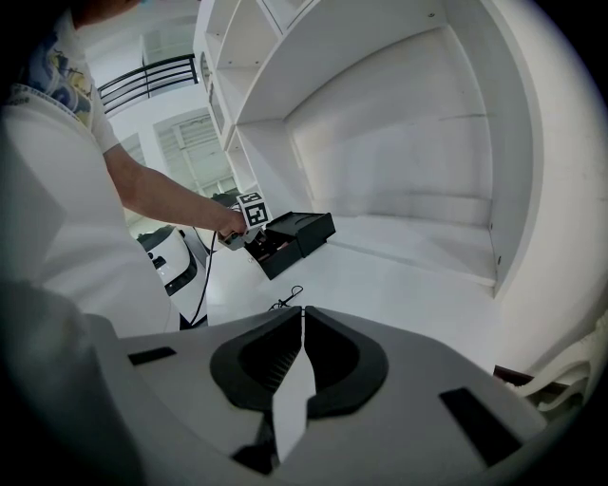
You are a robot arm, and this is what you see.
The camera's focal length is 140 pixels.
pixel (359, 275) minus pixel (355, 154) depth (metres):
-0.150
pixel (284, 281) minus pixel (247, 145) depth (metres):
-0.154
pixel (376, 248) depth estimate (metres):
0.317
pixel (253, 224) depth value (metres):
0.355
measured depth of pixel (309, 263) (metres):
0.372
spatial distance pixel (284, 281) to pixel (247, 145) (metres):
0.536
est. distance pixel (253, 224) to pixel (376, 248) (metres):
0.308
